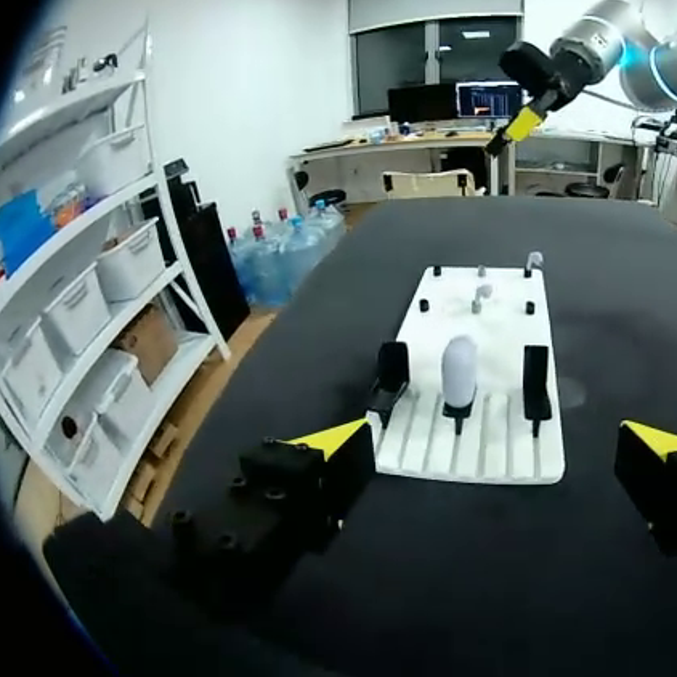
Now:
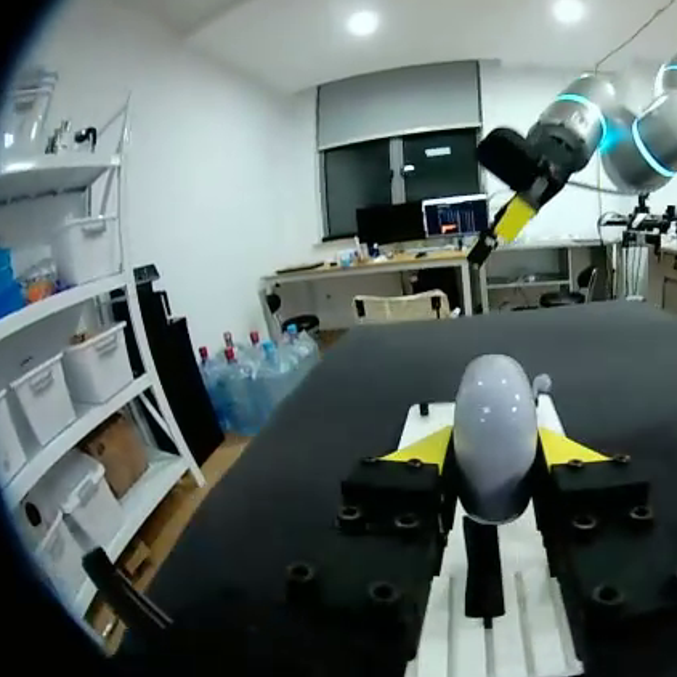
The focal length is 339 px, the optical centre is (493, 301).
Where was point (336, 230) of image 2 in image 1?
[366, 108]
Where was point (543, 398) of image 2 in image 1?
[535, 272]
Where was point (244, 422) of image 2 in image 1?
[270, 295]
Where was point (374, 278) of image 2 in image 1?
[404, 154]
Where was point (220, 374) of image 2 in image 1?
[248, 251]
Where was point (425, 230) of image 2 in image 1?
[458, 110]
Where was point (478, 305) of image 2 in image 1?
[505, 186]
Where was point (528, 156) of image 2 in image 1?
[543, 70]
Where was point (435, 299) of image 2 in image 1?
[461, 177]
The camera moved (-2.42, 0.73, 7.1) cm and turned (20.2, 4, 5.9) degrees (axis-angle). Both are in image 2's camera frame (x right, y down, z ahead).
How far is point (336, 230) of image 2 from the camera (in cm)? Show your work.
Match in image 1: (366, 108)
Lens distortion: too large to triangulate
Depth by eye ~ 285.9 cm
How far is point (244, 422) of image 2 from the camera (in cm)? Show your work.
Match in image 1: (270, 295)
Lens distortion: too large to triangulate
Depth by eye ~ 134.5 cm
